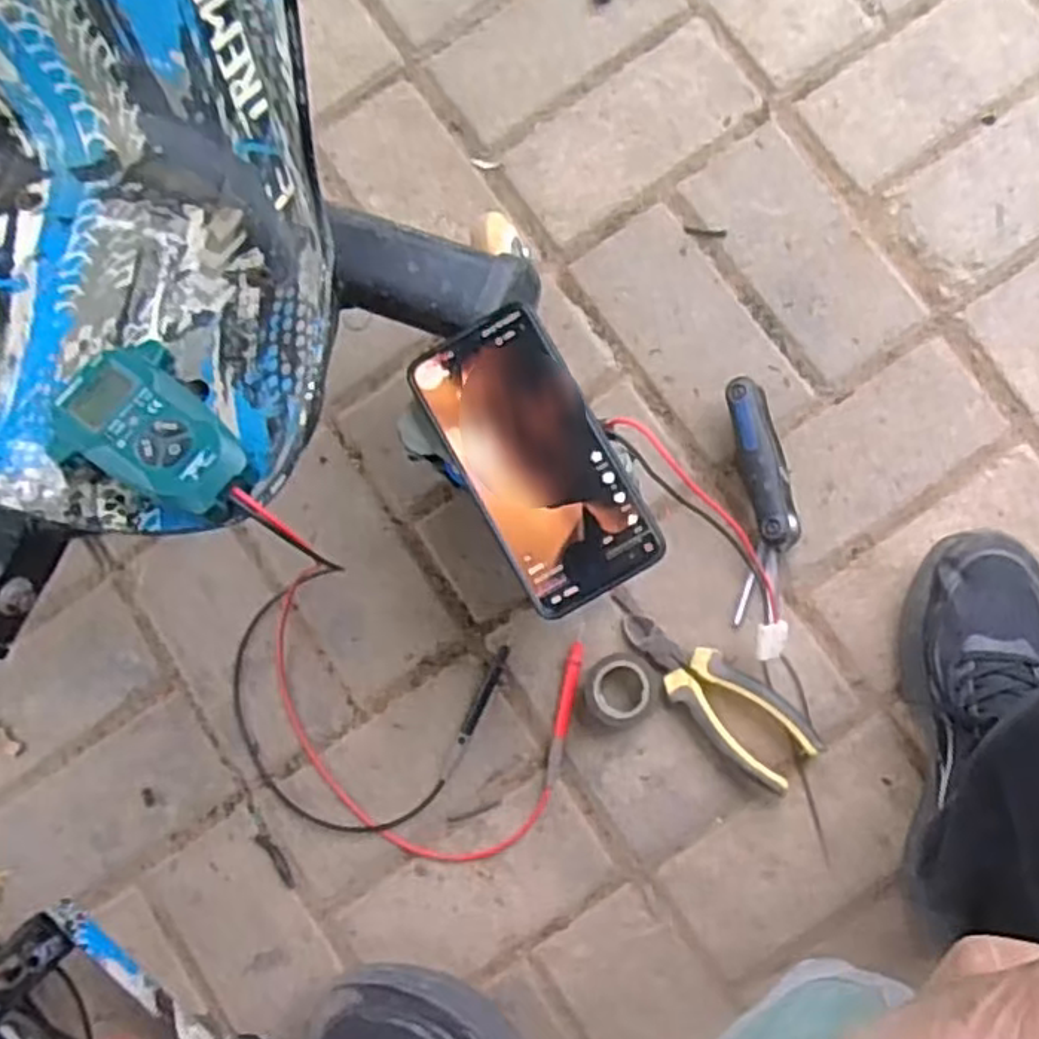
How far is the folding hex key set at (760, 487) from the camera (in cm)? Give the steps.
Edge pixels: (735, 377), (743, 624)
True size across the view ~ 17.0 cm
Size in pixels = sqrt((743 - 735)**2 + (624 - 377)**2) = 247 px
Focal length ~ 900 px
Depth = focal length * true size / size in pixels = 900 * 17.0 / 247 = 61.9 cm
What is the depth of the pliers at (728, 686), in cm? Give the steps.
Edge pixels: (623, 614), (807, 760)
True size across the view ~ 16.1 cm
Size in pixels = sqrt((807 - 623)**2 + (760 - 614)**2) = 235 px
Depth = focal length * true size / size in pixels = 900 * 16.1 / 235 = 61.7 cm
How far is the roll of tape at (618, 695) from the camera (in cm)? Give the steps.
Edge pixels: (618, 652), (618, 730)
True size across the view ~ 5.3 cm
Size in pixels = 730 - 652 = 78 px
Depth = focal length * true size / size in pixels = 900 * 5.3 / 78 = 61.2 cm
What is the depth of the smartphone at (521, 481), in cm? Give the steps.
Edge pixels: (458, 334), (607, 593)
True size across the view ~ 16.5 cm
Size in pixels = sqrt((607 - 458)**2 + (593 - 334)**2) = 299 px
Depth = focal length * true size / size in pixels = 900 * 16.5 / 299 = 49.7 cm
